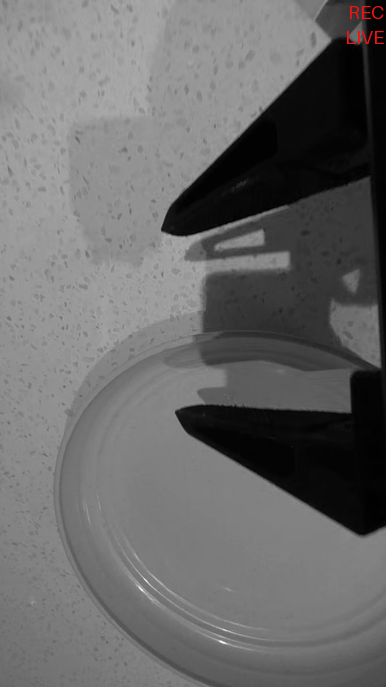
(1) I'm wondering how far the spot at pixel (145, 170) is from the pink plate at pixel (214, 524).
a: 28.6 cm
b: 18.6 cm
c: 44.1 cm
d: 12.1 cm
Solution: b
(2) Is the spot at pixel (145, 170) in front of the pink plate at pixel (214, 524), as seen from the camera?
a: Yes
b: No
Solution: a
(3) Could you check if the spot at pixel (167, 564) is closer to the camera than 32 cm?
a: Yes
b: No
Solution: a
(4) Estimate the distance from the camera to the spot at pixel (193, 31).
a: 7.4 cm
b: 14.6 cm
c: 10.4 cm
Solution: b
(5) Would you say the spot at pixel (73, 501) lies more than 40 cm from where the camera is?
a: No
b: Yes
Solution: a
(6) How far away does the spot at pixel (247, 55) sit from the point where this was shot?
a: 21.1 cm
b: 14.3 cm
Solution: b
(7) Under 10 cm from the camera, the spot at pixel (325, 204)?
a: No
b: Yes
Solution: a
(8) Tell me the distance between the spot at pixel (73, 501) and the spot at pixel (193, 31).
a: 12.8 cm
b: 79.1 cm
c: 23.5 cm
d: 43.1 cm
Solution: c
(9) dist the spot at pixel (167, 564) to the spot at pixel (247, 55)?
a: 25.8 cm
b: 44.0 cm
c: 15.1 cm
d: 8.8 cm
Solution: a
